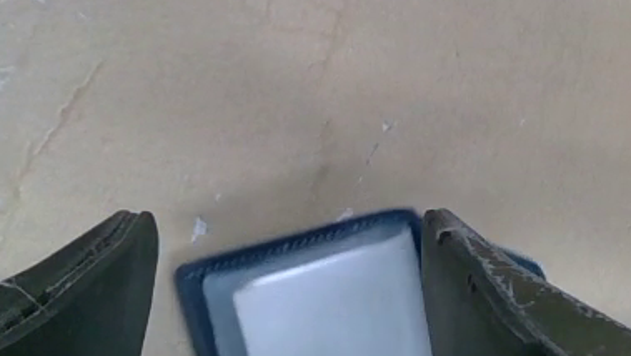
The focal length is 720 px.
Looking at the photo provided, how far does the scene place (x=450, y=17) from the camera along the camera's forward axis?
27.5 cm

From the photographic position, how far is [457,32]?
0.28m

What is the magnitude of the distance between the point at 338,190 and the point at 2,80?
120 millimetres

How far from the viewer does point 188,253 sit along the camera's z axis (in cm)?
24.7

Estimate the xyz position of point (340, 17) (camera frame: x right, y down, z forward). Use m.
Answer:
(0.009, -0.059, 0.258)

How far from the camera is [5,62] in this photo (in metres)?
0.22

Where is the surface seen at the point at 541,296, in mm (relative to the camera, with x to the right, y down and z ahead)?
(30, 16, 98)

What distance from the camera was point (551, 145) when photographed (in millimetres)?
301

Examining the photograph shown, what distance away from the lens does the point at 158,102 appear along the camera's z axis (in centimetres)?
23.7

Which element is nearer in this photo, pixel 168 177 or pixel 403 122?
pixel 168 177

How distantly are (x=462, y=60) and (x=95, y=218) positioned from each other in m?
0.15

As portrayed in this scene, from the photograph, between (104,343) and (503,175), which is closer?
(104,343)

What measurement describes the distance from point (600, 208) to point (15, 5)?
9.76 inches

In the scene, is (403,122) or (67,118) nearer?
(67,118)

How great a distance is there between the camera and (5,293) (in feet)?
0.32

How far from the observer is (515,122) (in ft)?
0.96

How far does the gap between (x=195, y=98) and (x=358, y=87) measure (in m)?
0.06

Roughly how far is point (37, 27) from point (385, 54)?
12.2cm

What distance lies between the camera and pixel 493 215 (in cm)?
29.3

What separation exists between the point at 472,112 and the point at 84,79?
0.485 ft

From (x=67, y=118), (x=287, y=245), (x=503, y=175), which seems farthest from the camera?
(x=503, y=175)

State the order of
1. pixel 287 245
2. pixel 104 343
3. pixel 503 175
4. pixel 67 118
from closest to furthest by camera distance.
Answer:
pixel 104 343
pixel 67 118
pixel 287 245
pixel 503 175

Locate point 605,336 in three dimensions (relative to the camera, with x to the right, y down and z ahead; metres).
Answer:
(0.033, 0.018, 0.084)
